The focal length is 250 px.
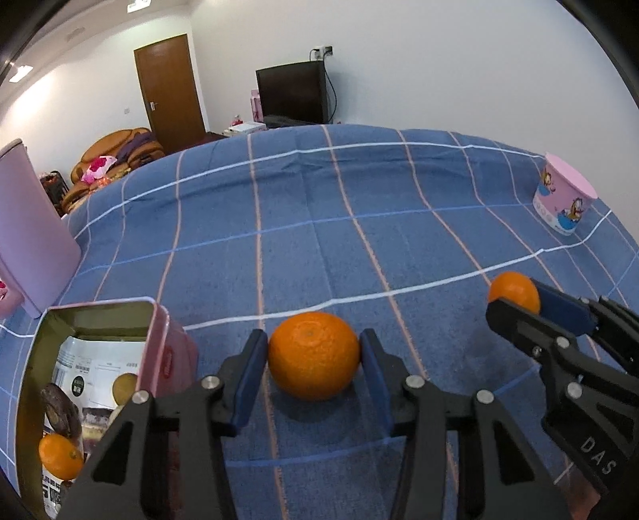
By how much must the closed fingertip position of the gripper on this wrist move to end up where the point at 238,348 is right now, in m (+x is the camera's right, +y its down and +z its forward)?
(-0.045, 0.011, 0.010)

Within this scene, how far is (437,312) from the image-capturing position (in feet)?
0.487

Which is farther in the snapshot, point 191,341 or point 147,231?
point 147,231

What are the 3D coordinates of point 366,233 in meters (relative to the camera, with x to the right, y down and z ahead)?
(0.047, -0.035, 0.207)

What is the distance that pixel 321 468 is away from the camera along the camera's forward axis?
9.1 cm

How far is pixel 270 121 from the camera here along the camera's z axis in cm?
164.7

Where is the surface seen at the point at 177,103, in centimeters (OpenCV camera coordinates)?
(-213.1, -269.1, 271.5)

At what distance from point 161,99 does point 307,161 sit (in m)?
4.131

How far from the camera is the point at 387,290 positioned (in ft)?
0.541

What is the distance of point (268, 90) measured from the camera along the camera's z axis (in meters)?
1.441

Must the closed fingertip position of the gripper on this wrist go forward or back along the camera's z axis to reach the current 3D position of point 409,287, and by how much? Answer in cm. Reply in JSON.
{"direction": "forward", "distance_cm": 3.4}

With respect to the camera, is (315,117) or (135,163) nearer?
(315,117)

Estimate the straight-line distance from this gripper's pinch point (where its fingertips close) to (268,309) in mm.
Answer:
43

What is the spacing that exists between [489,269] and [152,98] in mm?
4320

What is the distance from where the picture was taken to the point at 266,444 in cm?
10.1

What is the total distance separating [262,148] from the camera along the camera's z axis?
0.239 meters

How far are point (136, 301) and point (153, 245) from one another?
0.138 meters

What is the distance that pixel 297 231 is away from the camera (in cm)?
21.3

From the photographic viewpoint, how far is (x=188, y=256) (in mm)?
203

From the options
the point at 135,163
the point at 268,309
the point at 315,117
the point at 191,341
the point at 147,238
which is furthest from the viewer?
the point at 135,163

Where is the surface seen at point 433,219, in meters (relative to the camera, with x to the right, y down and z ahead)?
(0.120, -0.053, 0.218)

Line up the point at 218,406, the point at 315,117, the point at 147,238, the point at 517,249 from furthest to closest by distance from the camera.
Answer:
the point at 315,117 → the point at 147,238 → the point at 517,249 → the point at 218,406

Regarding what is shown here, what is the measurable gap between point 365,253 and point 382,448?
5.55 inches

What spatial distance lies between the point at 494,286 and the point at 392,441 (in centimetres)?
9.8

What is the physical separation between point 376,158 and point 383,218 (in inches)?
3.04

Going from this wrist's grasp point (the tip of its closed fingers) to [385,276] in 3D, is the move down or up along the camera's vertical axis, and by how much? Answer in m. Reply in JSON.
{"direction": "up", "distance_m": 0.033}

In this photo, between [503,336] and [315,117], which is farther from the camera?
[315,117]
